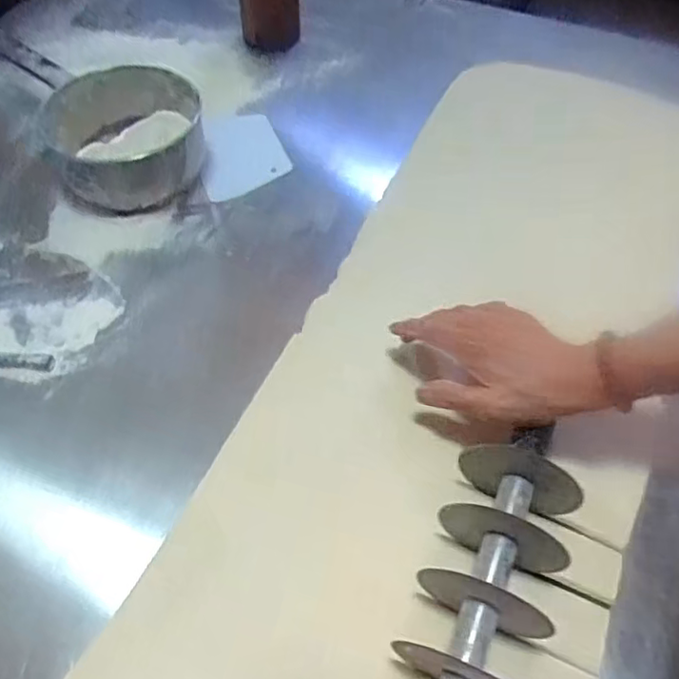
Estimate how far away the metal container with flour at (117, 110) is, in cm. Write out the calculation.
Endpoints: (41, 139), (205, 140)
Real size ≈ 17.8 cm
Size in pixels = √((205 − 41)² + (140 − 139)²) = 164 px
Focal length ≈ 610 px
Depth = focal length × real size / size in pixels = 610 × 17.8 / 164 = 66.2 cm
